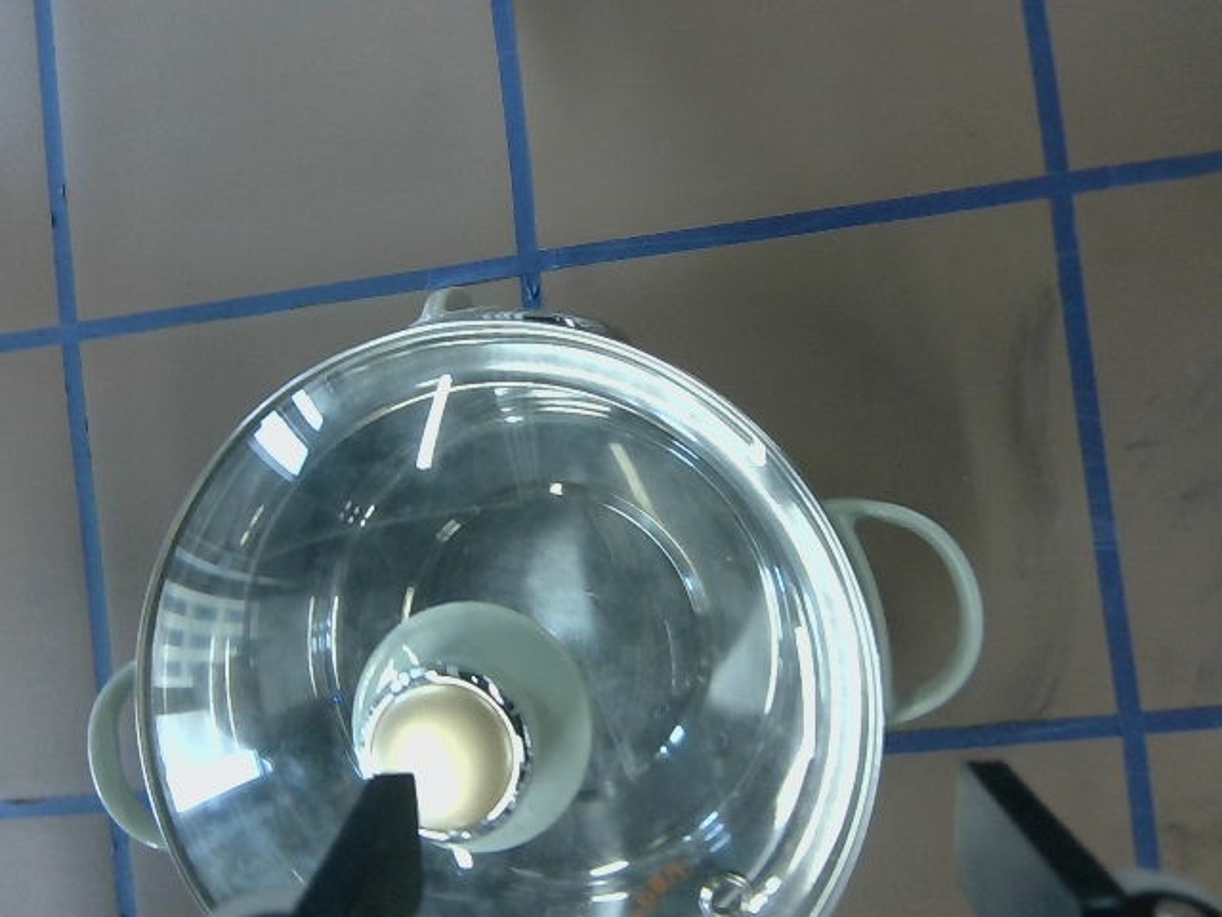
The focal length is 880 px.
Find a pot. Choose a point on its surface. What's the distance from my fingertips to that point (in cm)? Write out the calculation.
Where the fingertips would meet: pixel (682, 784), depth ≈ 16.0 cm
Pot: pixel (499, 562), depth ≈ 35.3 cm
Ahead = object depth - fingertip depth = 35.3 - 16.0 = 19.3 cm
Right of the fingertips ≈ -6.0 cm
Down from the fingertips ≈ -1.6 cm
Straight-line distance = √(ahead² + right² + down²) = √(19.3² + (-6.0)² + (-1.6)²) = 20.3 cm
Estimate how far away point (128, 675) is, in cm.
32.2
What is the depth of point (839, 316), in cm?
40.3
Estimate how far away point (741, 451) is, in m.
0.28
